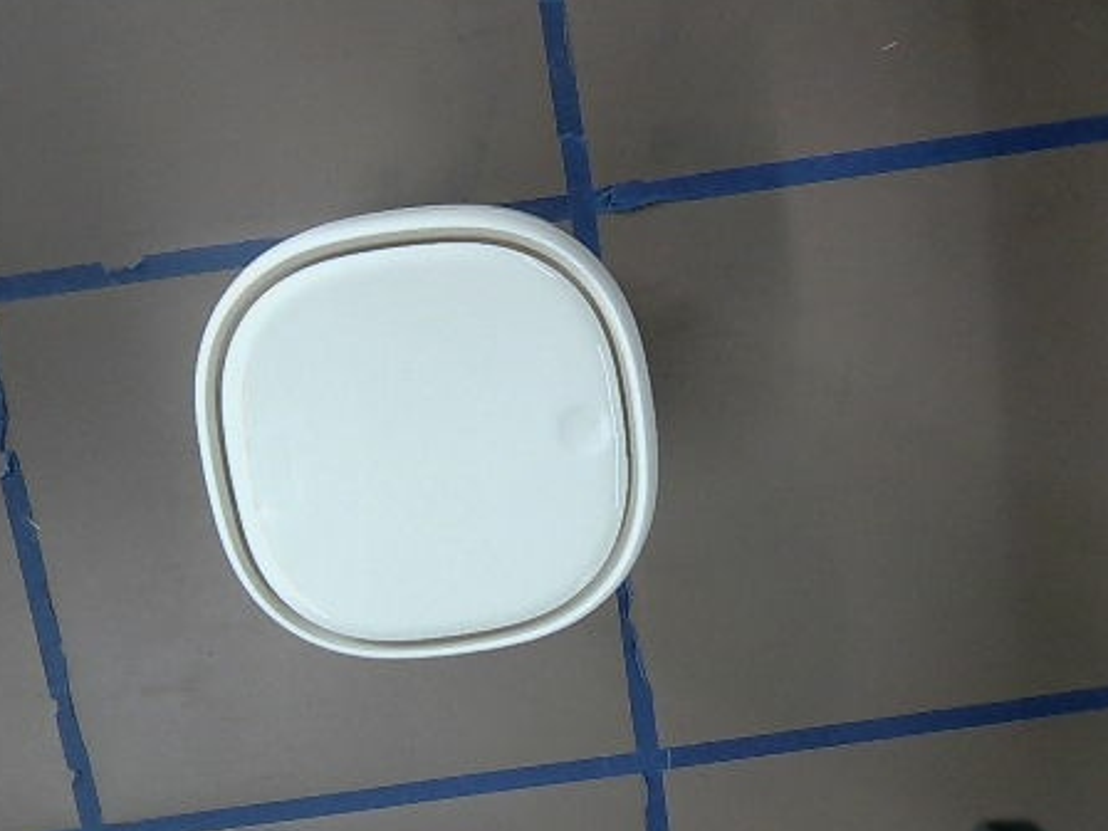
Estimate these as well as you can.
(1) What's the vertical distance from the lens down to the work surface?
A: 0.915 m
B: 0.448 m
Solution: B
